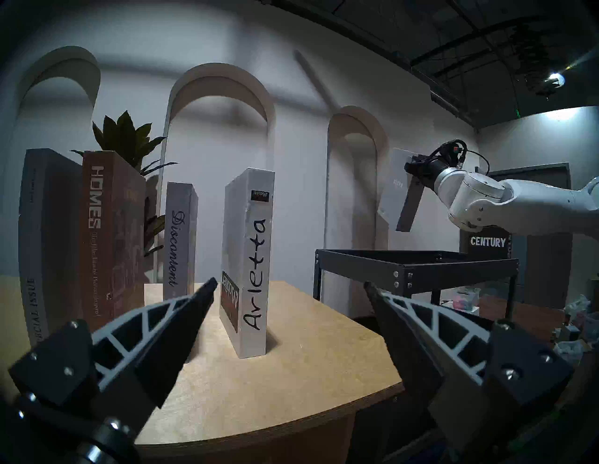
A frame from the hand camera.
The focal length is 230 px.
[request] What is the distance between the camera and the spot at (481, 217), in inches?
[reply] Close to 14.5 inches.
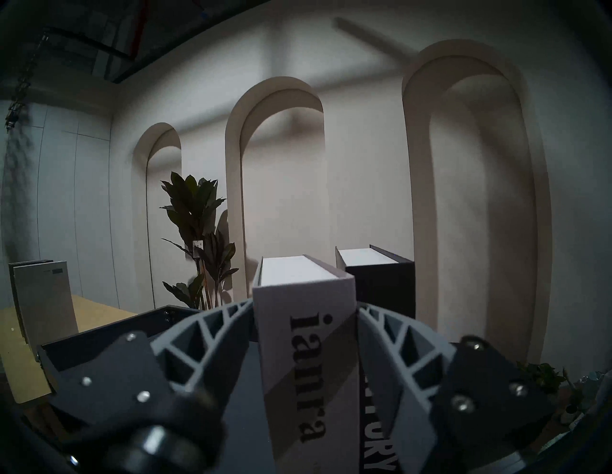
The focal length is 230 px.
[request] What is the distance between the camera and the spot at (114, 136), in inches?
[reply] Close to 91.3 inches.
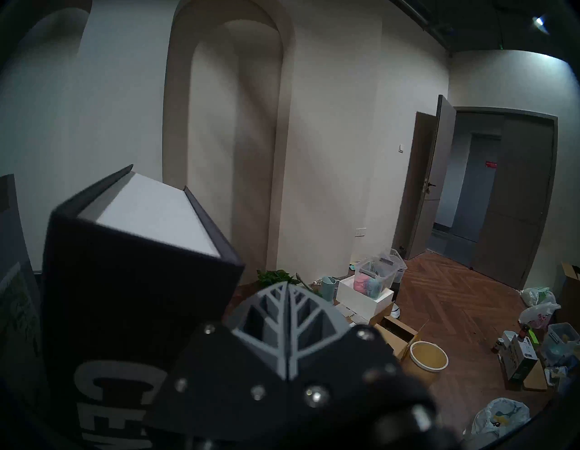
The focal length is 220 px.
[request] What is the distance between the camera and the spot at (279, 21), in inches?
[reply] Close to 52.8 inches.
